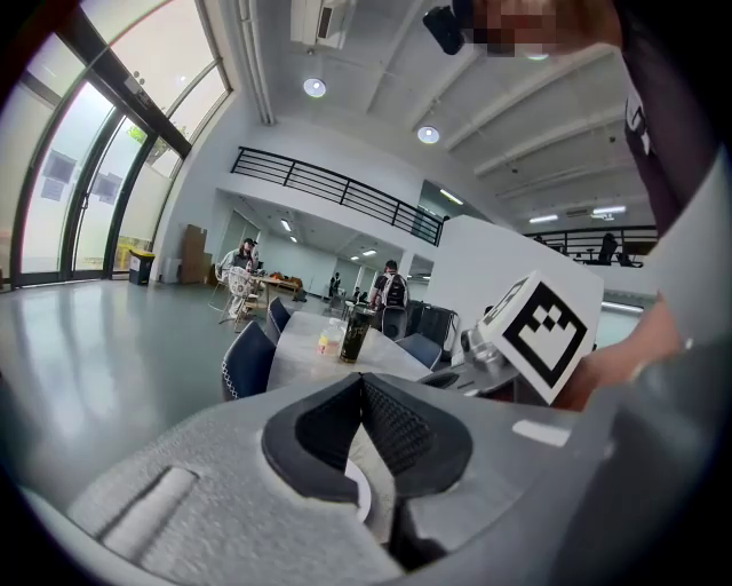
[request] Which is nearer in depth, the point at (251, 291) or the point at (287, 214)?
A) the point at (287, 214) B) the point at (251, 291)
[reply] B)
[request] From the camera's point of view, which is nearer: the point at (414, 319) or the point at (256, 378)?
A) the point at (414, 319) B) the point at (256, 378)
[reply] B)
[request] Compute the depth of the point at (439, 293) in camera coordinates.
A) 14 feet B) 8 feet
[reply] A)
[request] How far off is the point at (287, 214) from the point at (256, 378)?
A) 17 feet B) 30 feet C) 9 feet
[reply] A)
[request] Is the point at (287, 160) less than 20 feet out from the lens?
A) Yes B) No
[reply] A)
